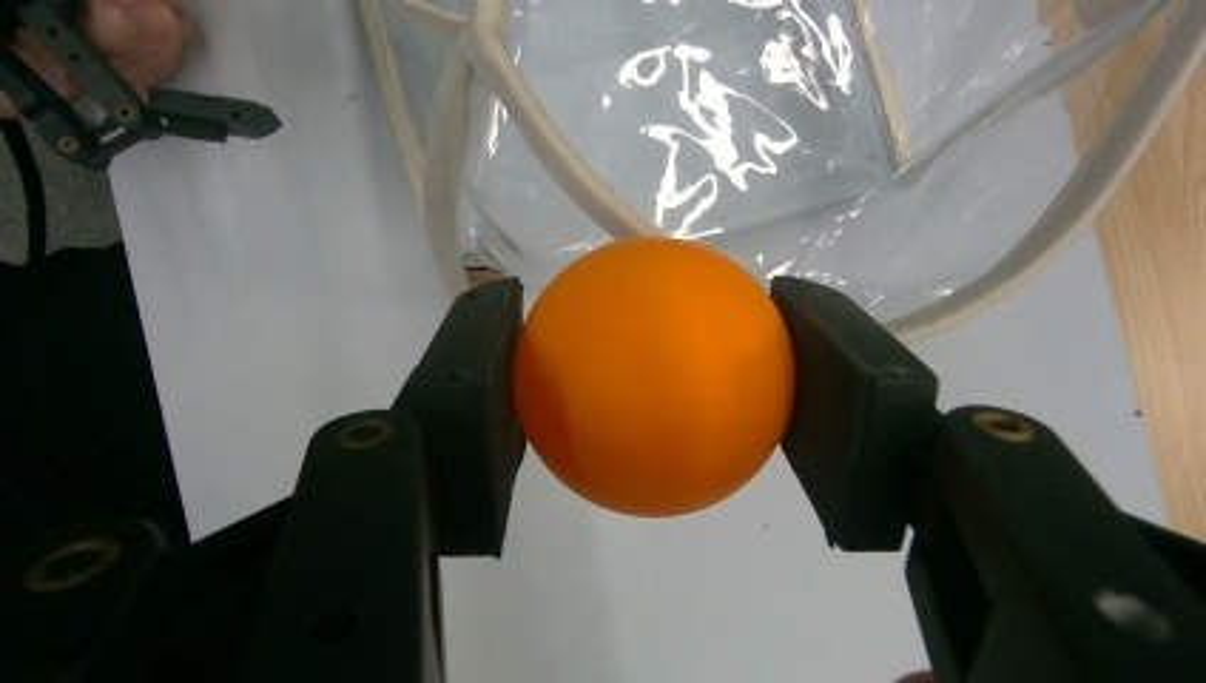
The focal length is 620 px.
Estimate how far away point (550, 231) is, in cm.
32.4
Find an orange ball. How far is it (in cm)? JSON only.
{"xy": [649, 394], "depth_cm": 8.6}
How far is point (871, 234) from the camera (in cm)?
32.5
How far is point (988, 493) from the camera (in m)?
0.061
